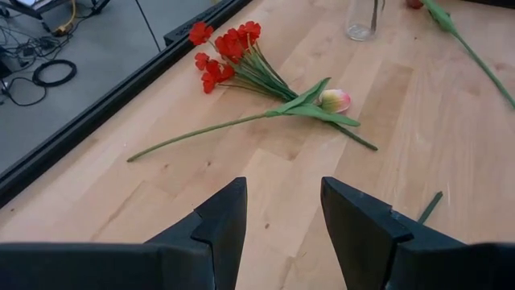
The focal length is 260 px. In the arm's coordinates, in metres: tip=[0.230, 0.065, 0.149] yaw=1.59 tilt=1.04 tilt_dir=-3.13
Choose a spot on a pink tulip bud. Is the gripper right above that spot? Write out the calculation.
Pink tulip bud: pixel (333, 99)
Going straight down, the gripper lands at: (271, 282)
Gap right in the picture: about 0.084 m
Gap up in the picture: about 0.203 m
Picture right, in the arm's axes = (cos(yaw), sin(yaw)) = (cos(1.59), sin(1.59)) = (-0.019, 1.000)
Picture up, in the arm's axes = (-sin(yaw), cos(yaw)) = (-1.000, -0.019)
Move = gap right * picture right + gap up * picture up = 0.084 * (-0.019, 1.000) + 0.203 * (-1.000, -0.019) = (-0.205, 0.080) m
Goal = tip + move = (0.230, 0.065) + (-0.205, 0.080) = (0.025, 0.145) m
Distance to move = sqrt((-0.205)^2 + 0.080^2) = 0.220 m
Lined up (within 0.02 m)? 0.220 >= 0.02, so no
